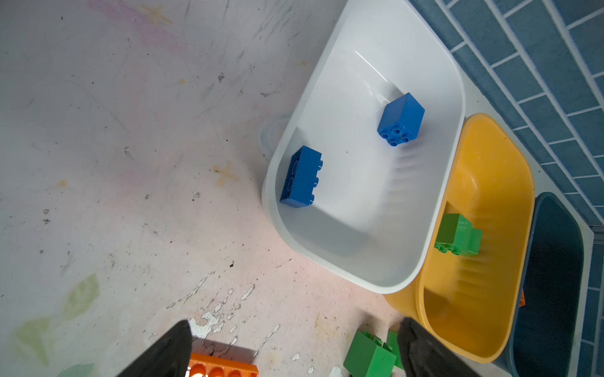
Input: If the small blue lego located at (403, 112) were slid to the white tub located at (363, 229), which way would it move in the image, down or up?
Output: down
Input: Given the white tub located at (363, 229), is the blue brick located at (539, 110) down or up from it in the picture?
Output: up
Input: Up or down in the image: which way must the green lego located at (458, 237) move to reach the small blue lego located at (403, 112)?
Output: up
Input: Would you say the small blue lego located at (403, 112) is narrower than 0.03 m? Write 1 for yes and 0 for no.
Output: 0
